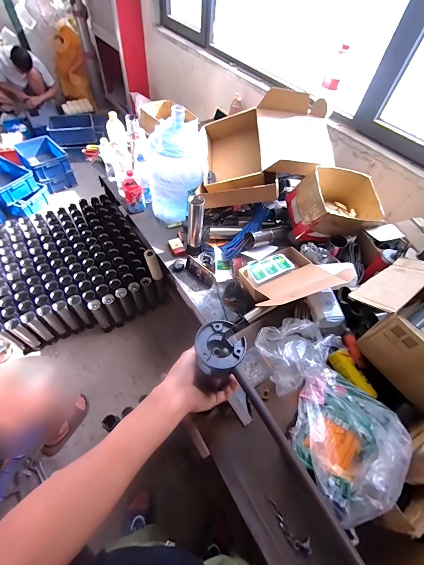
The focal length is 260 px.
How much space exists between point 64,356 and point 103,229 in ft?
2.78

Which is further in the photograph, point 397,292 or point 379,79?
point 379,79

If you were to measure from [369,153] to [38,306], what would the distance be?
1971 millimetres

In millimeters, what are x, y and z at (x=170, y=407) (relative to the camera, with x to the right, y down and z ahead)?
(-58, 175, 365)

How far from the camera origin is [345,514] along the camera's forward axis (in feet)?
1.89

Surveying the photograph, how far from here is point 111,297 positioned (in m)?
1.49

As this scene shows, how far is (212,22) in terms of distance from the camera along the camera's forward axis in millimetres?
1912

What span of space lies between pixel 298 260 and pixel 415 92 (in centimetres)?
96.3

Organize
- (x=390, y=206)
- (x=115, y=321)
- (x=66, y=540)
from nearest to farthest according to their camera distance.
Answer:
(x=66, y=540) < (x=390, y=206) < (x=115, y=321)

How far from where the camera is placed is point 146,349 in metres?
1.66

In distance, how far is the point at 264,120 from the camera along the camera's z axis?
1257 mm

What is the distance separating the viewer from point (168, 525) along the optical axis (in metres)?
1.22

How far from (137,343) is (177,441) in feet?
2.06

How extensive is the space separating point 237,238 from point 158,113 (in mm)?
1314

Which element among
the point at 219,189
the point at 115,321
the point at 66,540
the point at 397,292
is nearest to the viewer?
the point at 66,540

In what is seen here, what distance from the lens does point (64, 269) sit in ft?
5.18

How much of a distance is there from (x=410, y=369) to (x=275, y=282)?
47.9 centimetres

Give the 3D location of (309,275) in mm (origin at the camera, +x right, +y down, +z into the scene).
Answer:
(357, -25, 961)

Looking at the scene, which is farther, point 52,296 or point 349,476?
point 52,296

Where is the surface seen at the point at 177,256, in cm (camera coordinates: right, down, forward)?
(-16.8, -12.5, 127.4)

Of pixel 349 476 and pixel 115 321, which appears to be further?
pixel 115 321

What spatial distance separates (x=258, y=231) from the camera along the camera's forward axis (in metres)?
1.21

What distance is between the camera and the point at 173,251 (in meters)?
1.27
